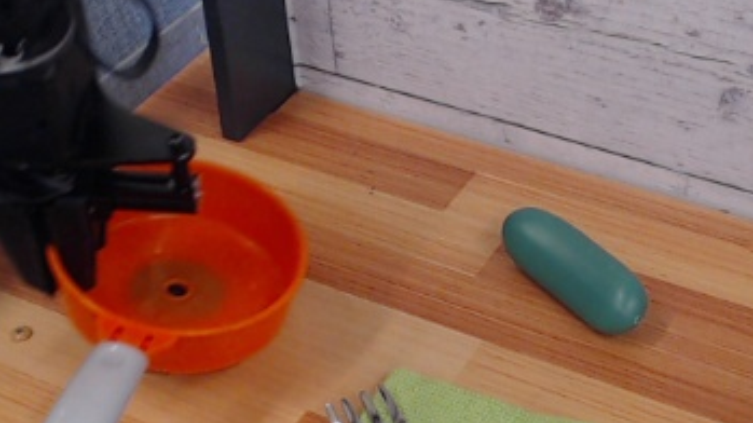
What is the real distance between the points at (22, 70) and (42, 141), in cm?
3.5
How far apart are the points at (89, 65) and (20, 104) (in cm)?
4.2
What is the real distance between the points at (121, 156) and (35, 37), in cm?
5.2
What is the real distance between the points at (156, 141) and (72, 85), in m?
0.03
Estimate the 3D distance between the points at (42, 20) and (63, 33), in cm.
0.7
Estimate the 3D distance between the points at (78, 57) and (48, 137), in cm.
3.0
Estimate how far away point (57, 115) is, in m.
0.41
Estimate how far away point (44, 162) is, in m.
0.42
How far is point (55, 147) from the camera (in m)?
0.42
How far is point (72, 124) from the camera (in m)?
0.42
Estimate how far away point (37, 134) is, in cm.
41.1
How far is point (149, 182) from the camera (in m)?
0.44
